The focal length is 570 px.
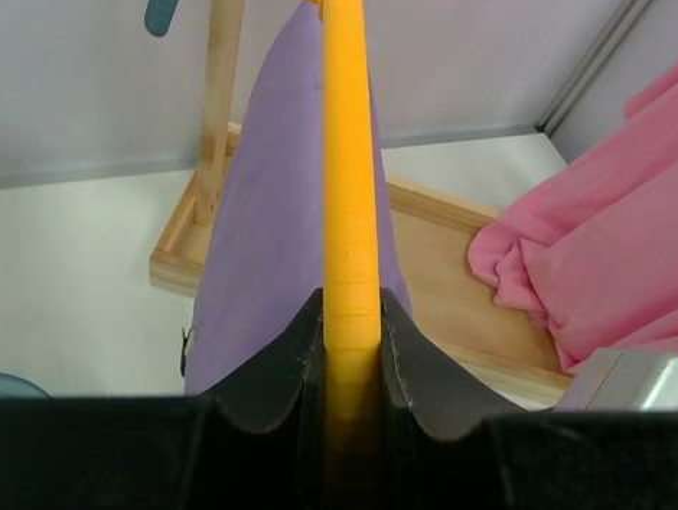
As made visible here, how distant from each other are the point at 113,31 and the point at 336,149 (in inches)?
22.21

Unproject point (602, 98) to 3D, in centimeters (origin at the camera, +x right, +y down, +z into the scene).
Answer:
(44.1, -26.1, 92.0)

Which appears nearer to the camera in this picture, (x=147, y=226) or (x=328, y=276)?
(x=328, y=276)

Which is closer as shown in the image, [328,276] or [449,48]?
[328,276]

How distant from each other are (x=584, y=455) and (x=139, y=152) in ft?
2.505

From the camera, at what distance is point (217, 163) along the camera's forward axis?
62.5cm

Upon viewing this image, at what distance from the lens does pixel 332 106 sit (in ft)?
0.390

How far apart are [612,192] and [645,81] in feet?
0.956

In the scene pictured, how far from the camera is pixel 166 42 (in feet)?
2.017

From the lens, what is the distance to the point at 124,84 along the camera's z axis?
25.23 inches

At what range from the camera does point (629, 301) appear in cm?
57.4

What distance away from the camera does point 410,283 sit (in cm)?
72.9

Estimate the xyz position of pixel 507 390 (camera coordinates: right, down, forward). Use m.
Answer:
(0.201, 0.162, 0.676)

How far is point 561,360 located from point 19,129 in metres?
0.685

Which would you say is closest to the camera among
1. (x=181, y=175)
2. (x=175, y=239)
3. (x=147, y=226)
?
(x=175, y=239)

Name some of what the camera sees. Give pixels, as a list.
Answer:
- hanger [346,98]

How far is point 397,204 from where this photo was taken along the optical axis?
0.783 m

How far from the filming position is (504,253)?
2.526ft
